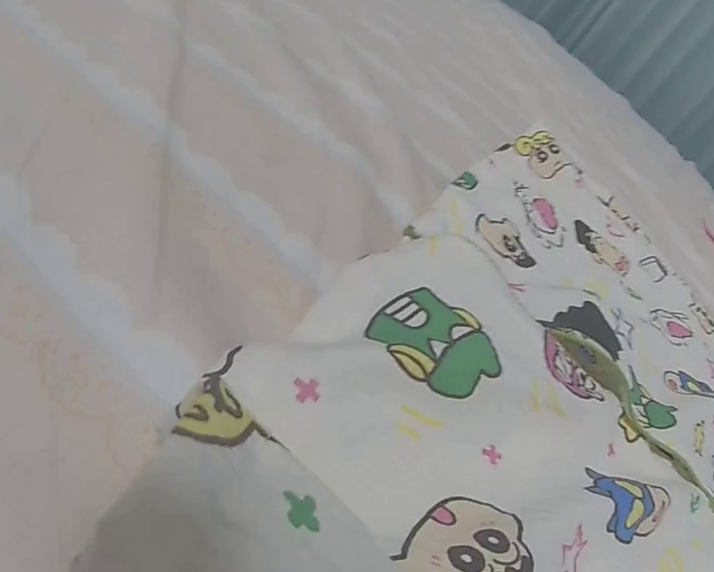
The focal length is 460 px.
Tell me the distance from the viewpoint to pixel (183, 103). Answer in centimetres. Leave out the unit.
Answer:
21.5
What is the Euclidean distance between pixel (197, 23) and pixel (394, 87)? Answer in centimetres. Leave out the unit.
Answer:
14.6
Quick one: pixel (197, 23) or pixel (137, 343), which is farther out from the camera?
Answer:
pixel (197, 23)
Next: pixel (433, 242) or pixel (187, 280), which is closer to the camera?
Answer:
pixel (187, 280)
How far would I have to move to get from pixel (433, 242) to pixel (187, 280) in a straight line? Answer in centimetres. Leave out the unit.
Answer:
10.1
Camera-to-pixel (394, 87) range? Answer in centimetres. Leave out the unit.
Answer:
34.5
